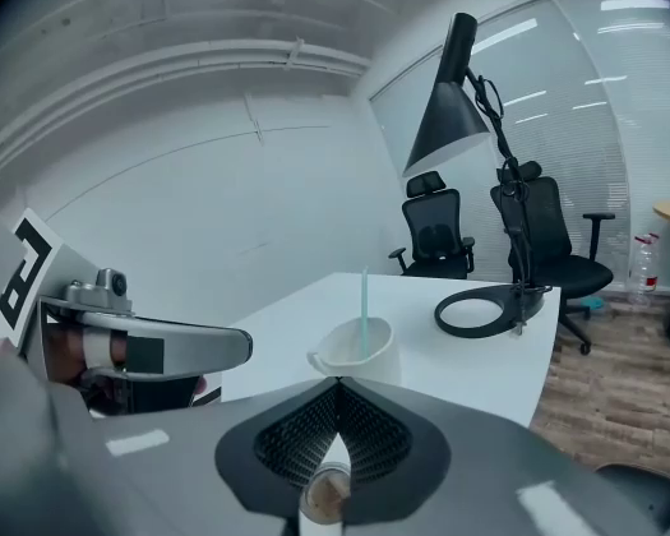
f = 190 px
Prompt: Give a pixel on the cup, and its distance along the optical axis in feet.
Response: column 354, row 342, 0.9 feet

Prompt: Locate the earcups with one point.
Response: No earcups in view.

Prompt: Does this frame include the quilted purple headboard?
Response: No.

